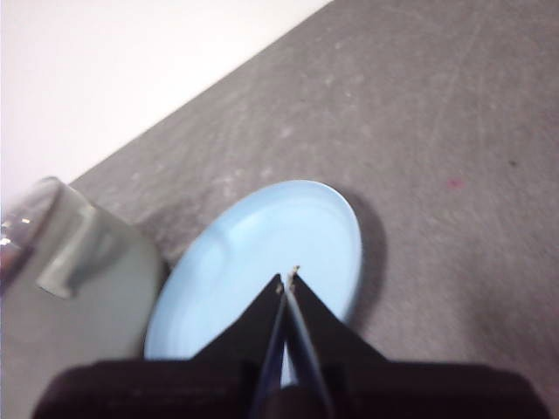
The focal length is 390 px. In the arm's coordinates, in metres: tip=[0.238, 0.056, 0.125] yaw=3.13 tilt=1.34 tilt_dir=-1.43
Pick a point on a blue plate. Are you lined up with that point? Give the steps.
Blue plate: pixel (254, 263)
Where the gripper would land if it went straight down: below the image
Error right in the image: about -0.104 m
Error up in the image: about 0.157 m
Image right, in the arm's axes = (cos(yaw), sin(yaw)) = (cos(3.13), sin(3.13)) = (-1.000, 0.012)
Image up, in the arm's axes = (-sin(yaw), cos(yaw)) = (-0.012, -1.000)
Move = error right * image right + error up * image up = -0.104 * (-1.000, 0.012) + 0.157 * (-0.012, -1.000) = (0.102, -0.158) m
New position = tip + move = (0.238, 0.056) + (0.102, -0.158) = (0.340, -0.102) m
Length of the move = sqrt(0.102^2 + (-0.158)^2) = 0.188 m
Lined up (within 0.02 m)? 0.188 >= 0.02, so no
